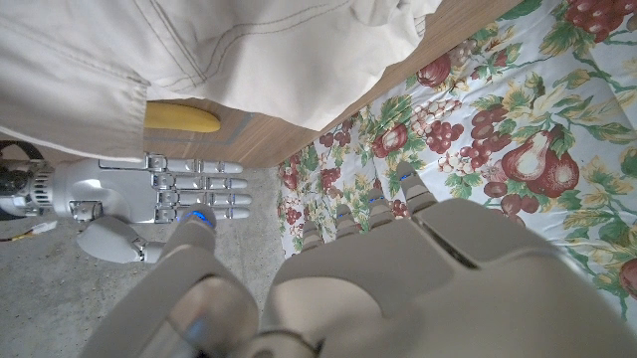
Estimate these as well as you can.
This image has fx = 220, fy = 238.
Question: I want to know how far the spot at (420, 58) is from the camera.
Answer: 408 millimetres.

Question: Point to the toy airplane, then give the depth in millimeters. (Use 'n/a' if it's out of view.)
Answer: n/a

